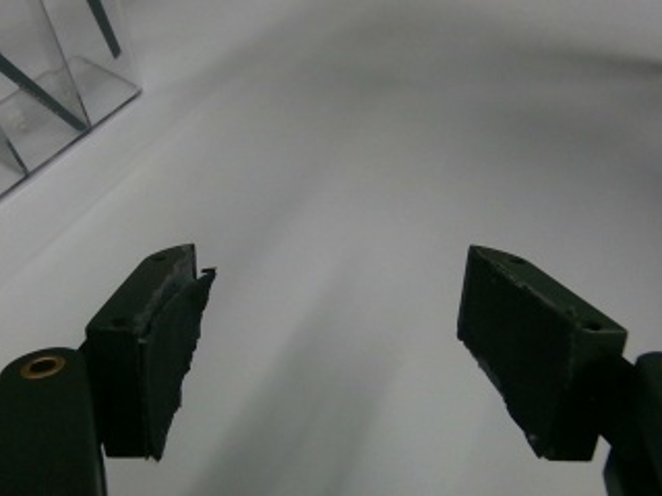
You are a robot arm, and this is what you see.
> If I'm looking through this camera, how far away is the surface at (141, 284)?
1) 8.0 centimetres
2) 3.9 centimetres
1) 8.0 centimetres
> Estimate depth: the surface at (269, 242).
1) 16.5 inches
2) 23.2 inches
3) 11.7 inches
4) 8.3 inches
4) 8.3 inches
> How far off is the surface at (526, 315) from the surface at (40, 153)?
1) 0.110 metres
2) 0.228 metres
2) 0.228 metres
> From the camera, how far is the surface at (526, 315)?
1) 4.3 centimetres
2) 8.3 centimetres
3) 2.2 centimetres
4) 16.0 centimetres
2) 8.3 centimetres
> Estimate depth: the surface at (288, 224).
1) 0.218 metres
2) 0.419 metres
1) 0.218 metres
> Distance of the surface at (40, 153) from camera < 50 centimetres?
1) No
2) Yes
2) Yes
